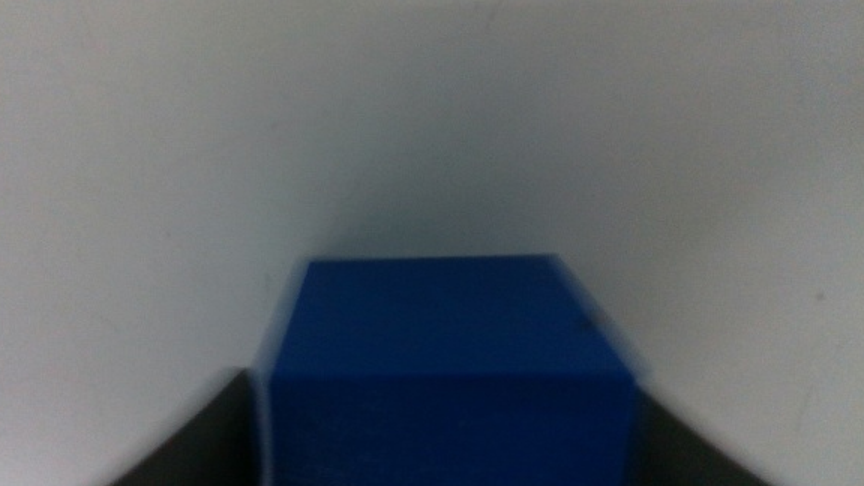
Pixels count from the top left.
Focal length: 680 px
In the gripper's own frame, what's the up/down move from the current aim to the blue cube at (x=449, y=380)? [m] Answer in a sentence. Answer: In the end effector's frame, the blue cube at (x=449, y=380)'s up/down displacement from the approach line is 0.022 meters up.
how far left-right is the blue cube at (x=449, y=380) relative to the hand
[m] Answer in a sentence. Answer: The lateral shift required before the jaws line up with the blue cube at (x=449, y=380) is 0.003 meters to the right.
depth from camera for the blue cube at (x=449, y=380)
[m] Tell me briefly. Answer: The blue cube at (x=449, y=380) sits 0.092 meters from the camera.
